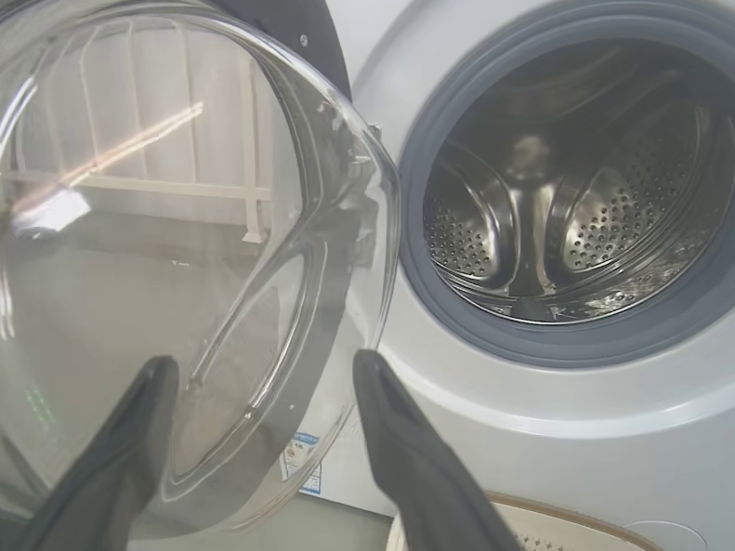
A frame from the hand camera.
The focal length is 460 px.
<question>I want the one farther from the camera, the point at [524, 115] or the point at [534, 359].</question>
<answer>the point at [524, 115]</answer>
<question>Find the depth of the point at [720, 499].</question>
<answer>53.0 cm</answer>
<question>The point at [524, 115] and the point at [534, 359]: distance?</question>
<answer>40.9 cm</answer>
<question>Roughly how far is the point at [429, 31] from the point at [721, 30] in the actual scene?</question>
<answer>21.8 cm</answer>
<question>Depth to the point at [524, 373], please.</question>
<answer>53.6 cm</answer>
<question>When you look at this picture and think about how far things are from the camera, which would you say is nearer, the point at [655, 478] or the point at [429, 31]?</question>
<answer>the point at [429, 31]</answer>
<question>the camera and the point at [721, 30] more than 60 cm apart? Answer yes or no.</question>
<answer>no</answer>
